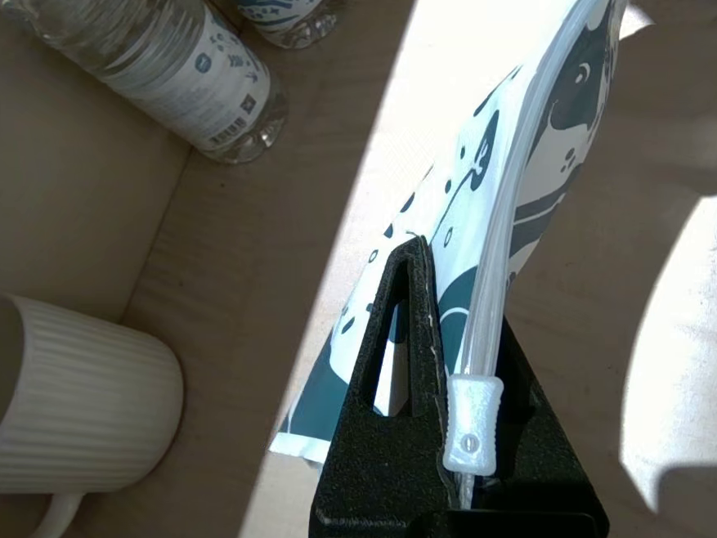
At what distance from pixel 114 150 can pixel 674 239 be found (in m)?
0.321

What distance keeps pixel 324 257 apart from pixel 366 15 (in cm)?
17.0

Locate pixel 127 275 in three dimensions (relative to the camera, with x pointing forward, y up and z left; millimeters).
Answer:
(364, -4, 155)

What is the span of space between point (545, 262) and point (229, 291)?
0.607 feet

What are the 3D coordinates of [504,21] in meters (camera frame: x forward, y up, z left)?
(0.292, 0.137, -0.081)

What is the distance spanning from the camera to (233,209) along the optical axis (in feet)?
1.140

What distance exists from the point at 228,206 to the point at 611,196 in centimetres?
23.0

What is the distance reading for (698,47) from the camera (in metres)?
0.233

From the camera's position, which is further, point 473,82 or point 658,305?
point 473,82

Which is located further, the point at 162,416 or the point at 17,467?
the point at 162,416

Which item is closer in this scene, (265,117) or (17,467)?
(17,467)

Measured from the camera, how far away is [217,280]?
332mm

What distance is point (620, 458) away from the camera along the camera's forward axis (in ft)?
0.638

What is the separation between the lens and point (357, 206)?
29.8 centimetres

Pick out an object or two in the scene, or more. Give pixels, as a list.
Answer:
- printed bag (504, 169)

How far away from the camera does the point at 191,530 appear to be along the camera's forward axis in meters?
0.278

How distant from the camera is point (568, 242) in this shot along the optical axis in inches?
9.13

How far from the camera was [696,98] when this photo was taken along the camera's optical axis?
0.743 ft
